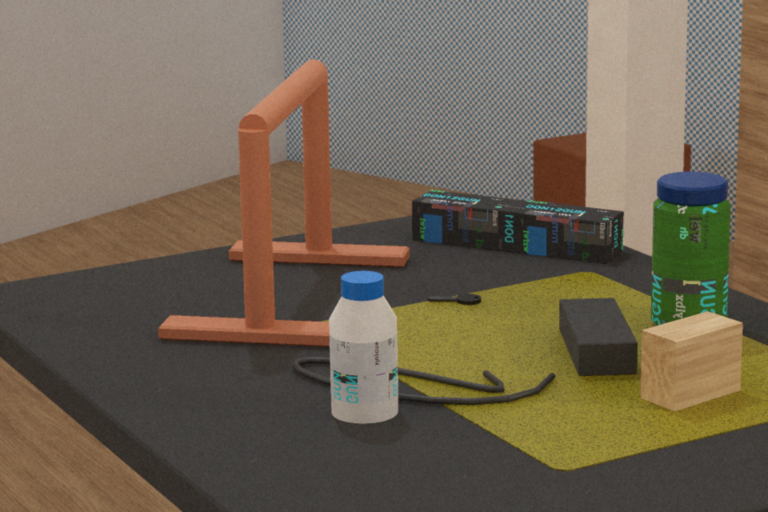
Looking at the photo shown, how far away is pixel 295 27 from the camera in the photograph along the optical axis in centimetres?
592.6

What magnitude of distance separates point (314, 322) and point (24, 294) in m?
0.286

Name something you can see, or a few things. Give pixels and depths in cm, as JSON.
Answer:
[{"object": "jar", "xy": [690, 246], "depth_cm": 159.0}]

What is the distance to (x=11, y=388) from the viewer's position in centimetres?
420.0

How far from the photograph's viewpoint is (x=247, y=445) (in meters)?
1.409

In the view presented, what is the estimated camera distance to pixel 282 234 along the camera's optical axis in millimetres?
5283

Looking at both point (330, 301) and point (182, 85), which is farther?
point (182, 85)

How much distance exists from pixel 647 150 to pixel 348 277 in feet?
9.223

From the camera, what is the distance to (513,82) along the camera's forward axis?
17.969 ft

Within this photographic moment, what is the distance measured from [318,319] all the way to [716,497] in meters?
0.463

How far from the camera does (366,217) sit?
5.436m

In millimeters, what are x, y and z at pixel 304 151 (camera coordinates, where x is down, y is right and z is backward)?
(-92, -70, -1799)

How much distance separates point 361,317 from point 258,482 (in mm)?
151

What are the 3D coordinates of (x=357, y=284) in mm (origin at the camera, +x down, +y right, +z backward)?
(20, -19, -1426)

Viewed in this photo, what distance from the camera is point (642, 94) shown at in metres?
4.143

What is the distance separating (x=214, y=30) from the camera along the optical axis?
18.802ft

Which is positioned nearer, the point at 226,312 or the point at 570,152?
the point at 226,312

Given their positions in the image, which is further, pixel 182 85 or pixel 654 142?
pixel 182 85
